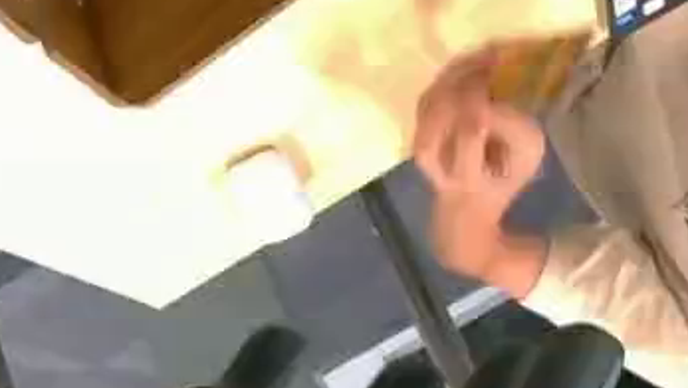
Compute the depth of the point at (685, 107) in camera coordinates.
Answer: 0.851 m
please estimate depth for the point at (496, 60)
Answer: 0.613 m
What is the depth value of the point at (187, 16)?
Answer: 0.280 m
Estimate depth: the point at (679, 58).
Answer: 0.871 m
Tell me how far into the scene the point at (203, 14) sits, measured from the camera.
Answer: 0.276 m
